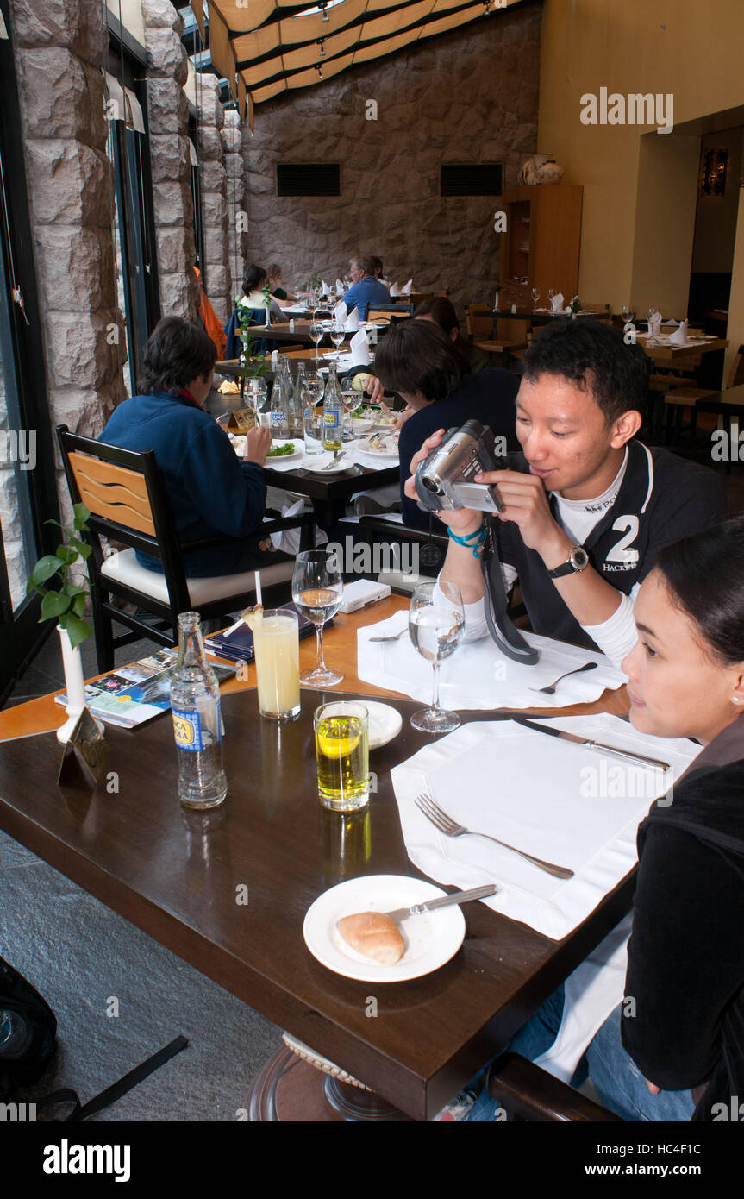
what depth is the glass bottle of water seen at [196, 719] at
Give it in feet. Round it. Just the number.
4

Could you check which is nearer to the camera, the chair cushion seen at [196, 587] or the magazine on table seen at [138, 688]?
magazine on table

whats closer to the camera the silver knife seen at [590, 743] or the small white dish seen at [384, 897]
small white dish

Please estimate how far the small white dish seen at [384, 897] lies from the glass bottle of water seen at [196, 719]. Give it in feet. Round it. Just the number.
1

